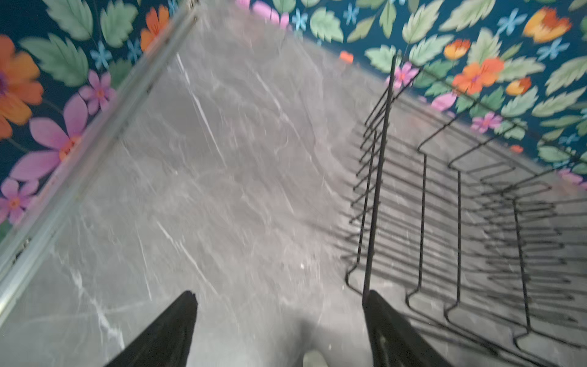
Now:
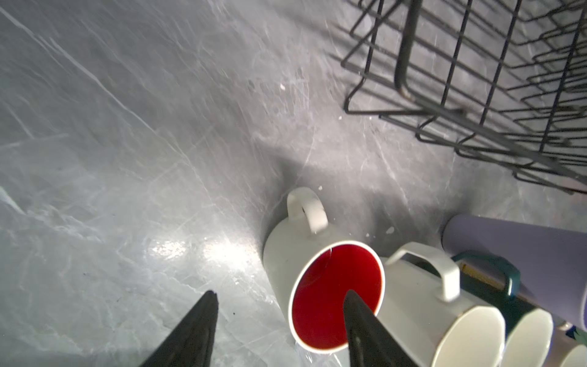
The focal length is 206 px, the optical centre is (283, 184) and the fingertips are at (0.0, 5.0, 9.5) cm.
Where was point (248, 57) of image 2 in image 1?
[282, 248]
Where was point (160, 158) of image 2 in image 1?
[218, 315]
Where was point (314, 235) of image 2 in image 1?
out of view
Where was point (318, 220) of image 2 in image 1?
out of view
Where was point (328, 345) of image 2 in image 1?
out of view
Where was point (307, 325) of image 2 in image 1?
out of view
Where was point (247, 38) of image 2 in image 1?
[282, 237]
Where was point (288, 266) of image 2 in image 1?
out of view
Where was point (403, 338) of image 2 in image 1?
out of view
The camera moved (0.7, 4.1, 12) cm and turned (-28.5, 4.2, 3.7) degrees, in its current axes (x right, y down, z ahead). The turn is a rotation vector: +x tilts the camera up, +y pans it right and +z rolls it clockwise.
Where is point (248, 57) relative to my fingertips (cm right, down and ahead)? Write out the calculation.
Match in image 1: (282, 248)
Lens distortion: small, but non-square pixels can throw off triangulation
Estimated depth ≈ 18.1 cm
Right of the camera ≈ -3.1 cm
Down from the camera ≈ -10.5 cm
Offset = (right, down, depth) − fingertips = (-3.1, -10.5, 18.1) − (0.0, 5.0, 9.5) = (-3.1, -15.5, 8.6) cm
Between the fingers? no
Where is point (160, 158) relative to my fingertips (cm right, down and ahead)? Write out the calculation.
Match in image 1: (218, 315)
Lens distortion: small
With the camera's turn undone = (218, 315) rotated by (28.5, -4.2, -3.7) degrees = (217, 203)
Shift in x = 217 − 160 = 57 px
Pixels from centre = 217 − 283 = -66 px
Depth = (focal length × move right − pixels from centre × move ahead) ÷ shift = (206 × 0.7 − (-66) × 12) ÷ 57 = (144.2 − (-792)) ÷ 57 = 936.2 ÷ 57 = 16.4 cm
Right of the camera = (x − centre x) × depth ÷ focal length = (160 − 283) × 16.4 ÷ 206 = -9.8 cm
Down from the camera = (y − centre y) × depth ÷ focal length = (158 − 184) × 16.4 ÷ 206 = -2.1 cm
Offset = (right, down, depth) − fingertips = (-9.8, -2.1, 16.4) − (0.0, 5.0, 9.5) = (-9.8, -7.1, 6.9) cm
Between the fingers? no
